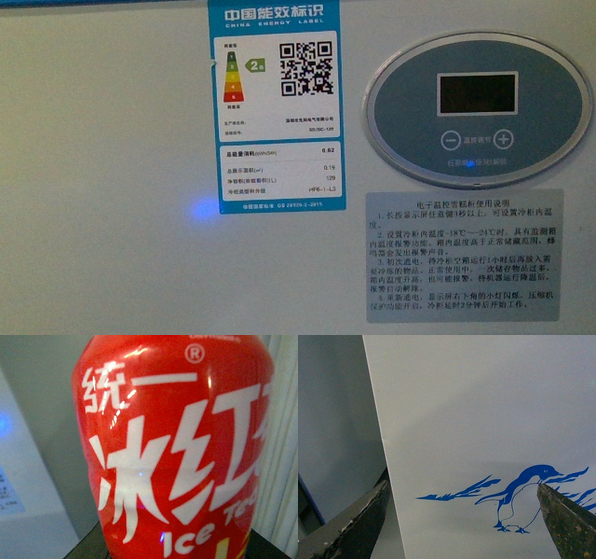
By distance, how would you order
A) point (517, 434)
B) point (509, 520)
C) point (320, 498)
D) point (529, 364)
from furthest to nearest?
point (320, 498) > point (509, 520) > point (517, 434) > point (529, 364)

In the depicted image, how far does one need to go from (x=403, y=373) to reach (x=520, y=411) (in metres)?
0.12

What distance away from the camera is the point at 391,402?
7.26 inches

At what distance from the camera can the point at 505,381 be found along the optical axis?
0.540 feet

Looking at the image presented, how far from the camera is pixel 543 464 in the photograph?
8.06 inches

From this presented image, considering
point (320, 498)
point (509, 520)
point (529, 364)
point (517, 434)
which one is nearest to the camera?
point (529, 364)

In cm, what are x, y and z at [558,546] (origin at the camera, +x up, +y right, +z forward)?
(-4.4, 5.1, 8.4)

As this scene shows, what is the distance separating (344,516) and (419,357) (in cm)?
13.9

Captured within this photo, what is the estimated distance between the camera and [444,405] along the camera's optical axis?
181mm

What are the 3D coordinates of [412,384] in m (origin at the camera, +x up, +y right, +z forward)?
(0.061, -0.032, 0.173)

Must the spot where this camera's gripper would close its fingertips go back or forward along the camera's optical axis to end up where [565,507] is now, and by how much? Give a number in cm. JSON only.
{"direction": "back", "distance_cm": 2.2}

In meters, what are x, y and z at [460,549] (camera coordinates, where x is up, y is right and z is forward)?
(-0.159, 0.022, 0.295)

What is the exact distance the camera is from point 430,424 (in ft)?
0.63

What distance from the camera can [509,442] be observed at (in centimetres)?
19.5

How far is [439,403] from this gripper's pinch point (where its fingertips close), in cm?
10.4

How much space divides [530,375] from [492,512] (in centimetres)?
17.3

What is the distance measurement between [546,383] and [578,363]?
0.03m

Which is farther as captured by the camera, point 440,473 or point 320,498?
point 320,498

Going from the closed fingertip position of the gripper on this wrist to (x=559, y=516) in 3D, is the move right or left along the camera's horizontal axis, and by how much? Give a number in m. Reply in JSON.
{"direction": "right", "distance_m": 0.042}

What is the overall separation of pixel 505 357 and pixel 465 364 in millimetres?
34

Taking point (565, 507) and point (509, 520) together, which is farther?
point (509, 520)

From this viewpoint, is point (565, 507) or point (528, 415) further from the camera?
point (528, 415)

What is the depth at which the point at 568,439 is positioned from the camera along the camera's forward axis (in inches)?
7.40

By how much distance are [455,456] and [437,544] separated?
16.9 centimetres

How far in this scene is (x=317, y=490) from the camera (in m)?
0.45

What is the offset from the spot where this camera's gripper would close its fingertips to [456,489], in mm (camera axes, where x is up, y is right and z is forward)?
(-28, 3, 130)

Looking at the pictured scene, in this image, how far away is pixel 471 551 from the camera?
0.964 ft
